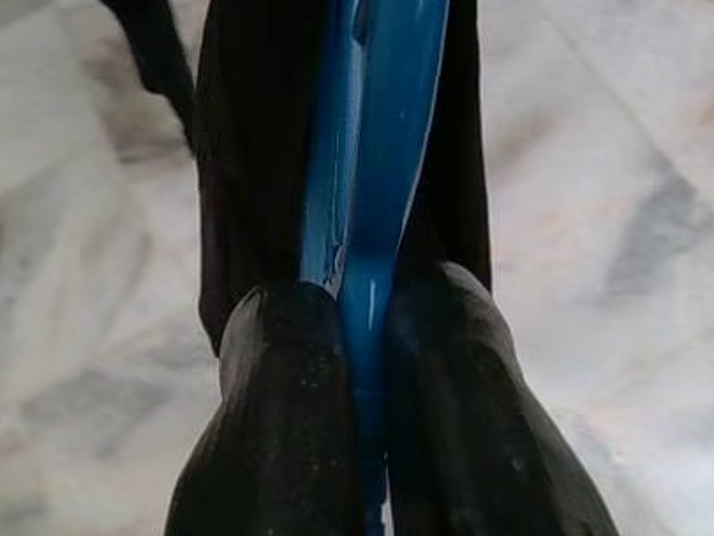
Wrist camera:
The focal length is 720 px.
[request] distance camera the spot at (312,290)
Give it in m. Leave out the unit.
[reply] 0.081
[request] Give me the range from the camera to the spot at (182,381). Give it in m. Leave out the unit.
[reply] 0.858
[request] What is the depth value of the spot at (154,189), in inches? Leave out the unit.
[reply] 37.7
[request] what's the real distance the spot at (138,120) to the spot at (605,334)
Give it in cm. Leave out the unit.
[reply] 68.4
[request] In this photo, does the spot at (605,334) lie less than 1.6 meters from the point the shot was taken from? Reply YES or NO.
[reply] YES
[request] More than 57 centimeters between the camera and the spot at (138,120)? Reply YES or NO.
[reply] YES
